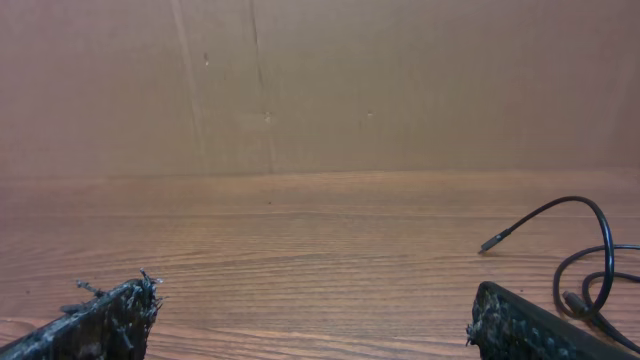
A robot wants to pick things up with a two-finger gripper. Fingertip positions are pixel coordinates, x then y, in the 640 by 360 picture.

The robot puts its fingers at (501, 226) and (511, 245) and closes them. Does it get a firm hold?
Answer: Yes

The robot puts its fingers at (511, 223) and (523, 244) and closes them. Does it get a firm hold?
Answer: Yes

